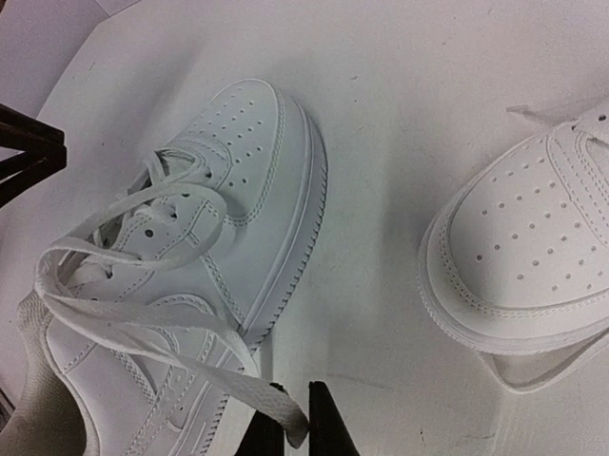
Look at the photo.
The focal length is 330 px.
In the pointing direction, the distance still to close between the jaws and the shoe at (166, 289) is 43 mm.
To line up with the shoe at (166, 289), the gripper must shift left.
